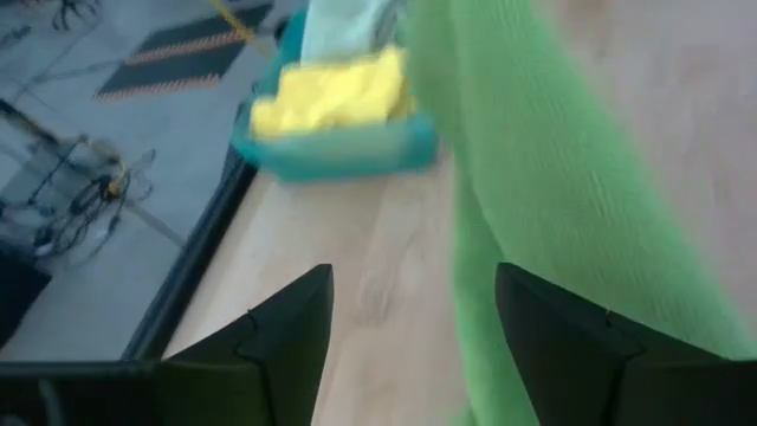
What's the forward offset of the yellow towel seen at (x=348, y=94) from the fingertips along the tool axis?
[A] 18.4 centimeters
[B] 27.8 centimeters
[B]

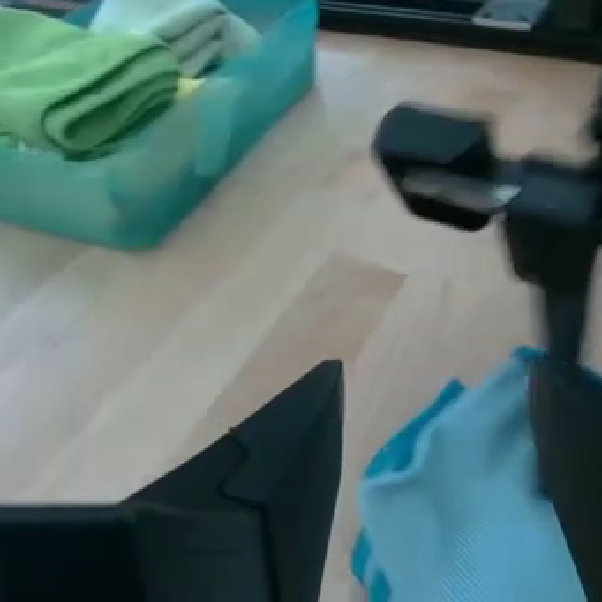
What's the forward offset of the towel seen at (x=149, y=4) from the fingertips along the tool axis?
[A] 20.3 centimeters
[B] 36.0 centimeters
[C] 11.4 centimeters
[B]

